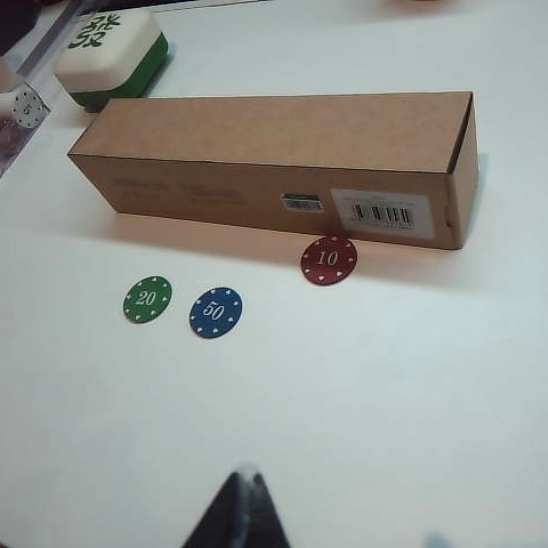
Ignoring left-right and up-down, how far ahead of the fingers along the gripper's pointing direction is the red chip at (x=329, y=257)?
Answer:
24.1 cm.
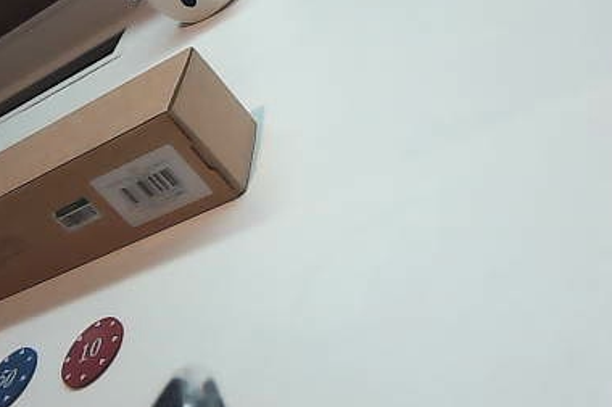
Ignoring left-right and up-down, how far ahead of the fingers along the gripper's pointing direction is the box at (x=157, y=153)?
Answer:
25.7 cm.
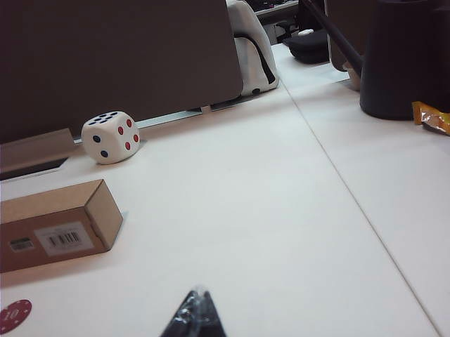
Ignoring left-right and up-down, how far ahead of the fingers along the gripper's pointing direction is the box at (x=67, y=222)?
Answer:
21.5 cm.
